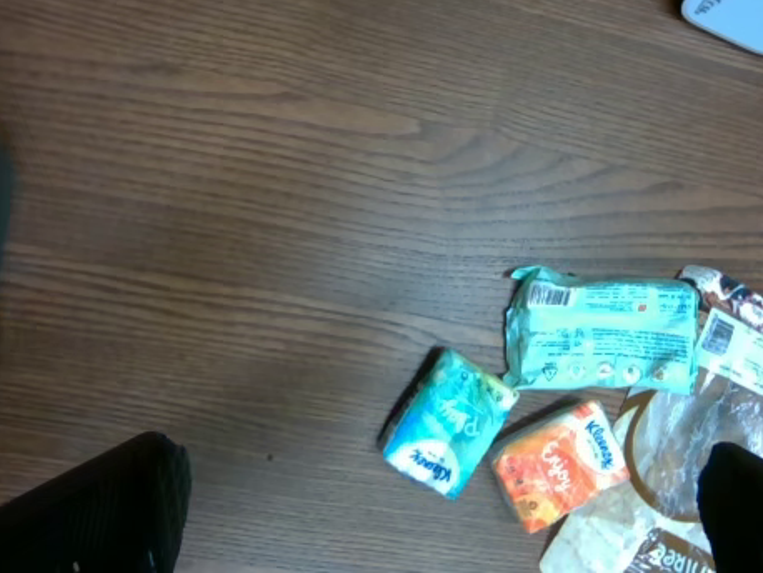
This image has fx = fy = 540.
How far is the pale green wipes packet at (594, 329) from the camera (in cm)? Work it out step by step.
Physical span ≈ 11.5 cm
Endpoints: (506, 327), (694, 333)
Span in pixels = √((694 − 506)² + (333 − 327)²) = 188 px
Depth = focal length × physical span ÷ span in pixels = 540 × 11.5 ÷ 188 = 33.0 cm
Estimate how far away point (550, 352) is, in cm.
32.9
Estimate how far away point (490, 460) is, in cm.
33.7
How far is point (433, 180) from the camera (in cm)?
34.2
